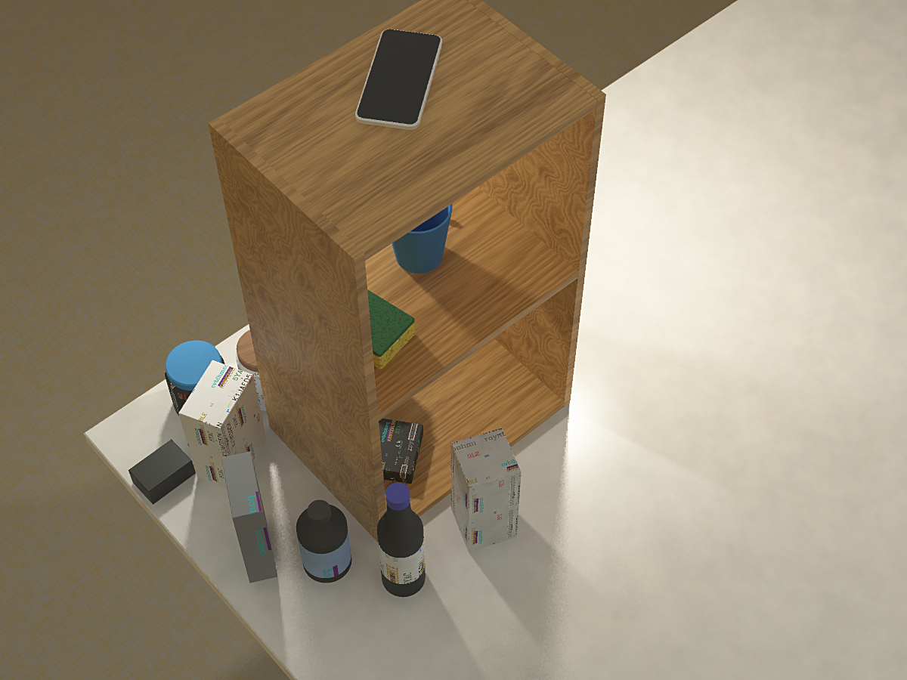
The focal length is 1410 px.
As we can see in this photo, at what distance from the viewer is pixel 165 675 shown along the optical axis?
8.364ft

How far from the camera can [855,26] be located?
2575 millimetres

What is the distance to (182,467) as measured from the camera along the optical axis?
199.3cm

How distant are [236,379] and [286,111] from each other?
47.5cm

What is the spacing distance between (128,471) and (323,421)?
0.334 meters

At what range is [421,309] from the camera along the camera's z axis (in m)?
1.798

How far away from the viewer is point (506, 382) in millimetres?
2103

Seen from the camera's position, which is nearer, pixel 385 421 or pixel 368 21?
pixel 385 421

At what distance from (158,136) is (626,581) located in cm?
187.1

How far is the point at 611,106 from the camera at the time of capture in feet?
8.065

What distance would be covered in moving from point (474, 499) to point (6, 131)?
1.984 m

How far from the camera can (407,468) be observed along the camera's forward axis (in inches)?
78.18

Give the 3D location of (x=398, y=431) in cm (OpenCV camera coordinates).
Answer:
(-7.8, 13.1, 202.2)

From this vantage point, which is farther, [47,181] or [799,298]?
[47,181]

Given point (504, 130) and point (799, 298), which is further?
point (799, 298)

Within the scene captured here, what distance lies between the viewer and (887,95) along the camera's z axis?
8.108 feet

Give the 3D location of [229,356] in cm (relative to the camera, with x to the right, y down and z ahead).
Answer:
(-34.1, 2.5, 214.9)
